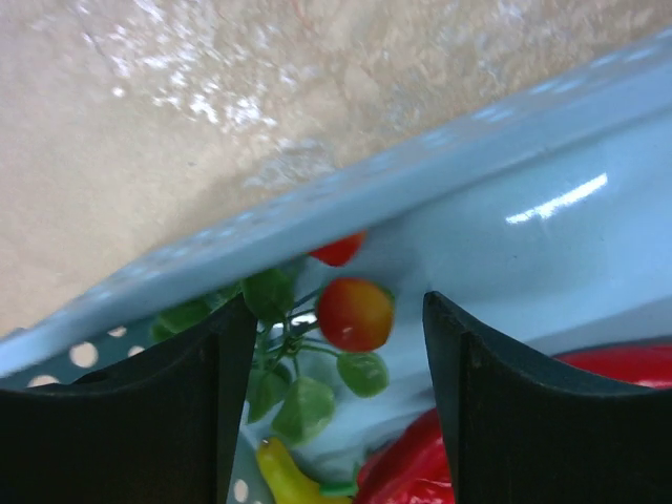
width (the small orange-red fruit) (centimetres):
2.6
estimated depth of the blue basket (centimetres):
5.1
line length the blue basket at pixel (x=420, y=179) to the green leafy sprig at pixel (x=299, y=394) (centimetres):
12.8
